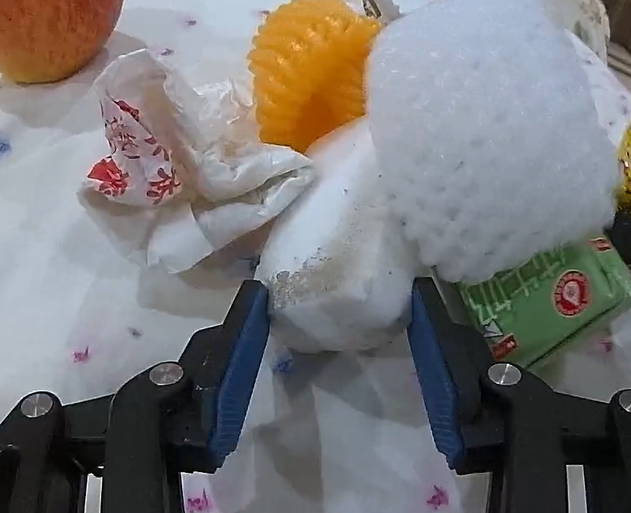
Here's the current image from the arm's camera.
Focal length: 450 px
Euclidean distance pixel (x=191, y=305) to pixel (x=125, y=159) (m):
0.054
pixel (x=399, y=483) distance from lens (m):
0.123
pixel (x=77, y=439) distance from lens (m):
0.071
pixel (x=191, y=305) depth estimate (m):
0.149
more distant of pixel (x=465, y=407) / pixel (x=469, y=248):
pixel (x=469, y=248)
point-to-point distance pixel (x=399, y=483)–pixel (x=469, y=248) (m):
0.073
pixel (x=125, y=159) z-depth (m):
0.122
